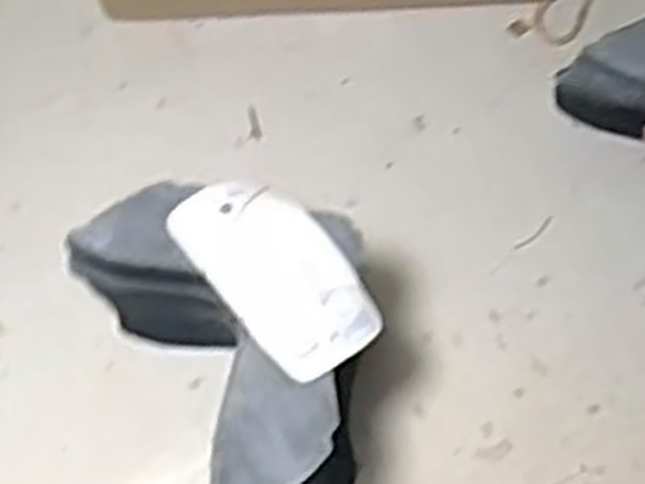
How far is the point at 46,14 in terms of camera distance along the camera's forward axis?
2.292 feet

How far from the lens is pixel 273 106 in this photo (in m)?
0.659

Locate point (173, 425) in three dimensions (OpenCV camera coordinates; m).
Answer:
(-0.075, 0.093, 0.589)

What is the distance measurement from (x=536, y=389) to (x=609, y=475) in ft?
0.185

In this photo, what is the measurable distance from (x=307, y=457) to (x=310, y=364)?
40 mm

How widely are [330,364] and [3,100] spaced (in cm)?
29.5

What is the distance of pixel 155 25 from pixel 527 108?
228 mm

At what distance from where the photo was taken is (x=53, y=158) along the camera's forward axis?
656mm

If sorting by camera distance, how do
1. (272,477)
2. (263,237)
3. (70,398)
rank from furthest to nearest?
(70,398) > (263,237) > (272,477)

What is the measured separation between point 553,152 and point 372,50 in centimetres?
12.4

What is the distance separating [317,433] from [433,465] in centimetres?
11.1

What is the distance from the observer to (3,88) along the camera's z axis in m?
0.675

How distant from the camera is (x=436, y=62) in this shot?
66.5cm

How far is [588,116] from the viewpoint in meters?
0.631

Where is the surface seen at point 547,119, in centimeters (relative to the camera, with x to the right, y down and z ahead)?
(13.1, -7.2, 64.6)

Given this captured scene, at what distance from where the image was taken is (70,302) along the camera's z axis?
618 millimetres

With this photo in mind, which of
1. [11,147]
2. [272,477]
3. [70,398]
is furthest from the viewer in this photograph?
[11,147]

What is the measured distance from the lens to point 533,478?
56.1cm

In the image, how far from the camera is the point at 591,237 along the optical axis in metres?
0.615

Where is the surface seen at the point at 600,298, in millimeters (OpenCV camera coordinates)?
(150, 31, 599)

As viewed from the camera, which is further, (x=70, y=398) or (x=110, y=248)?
(x=70, y=398)

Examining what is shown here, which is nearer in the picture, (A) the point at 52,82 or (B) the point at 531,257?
(B) the point at 531,257

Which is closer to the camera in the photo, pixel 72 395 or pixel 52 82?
pixel 72 395
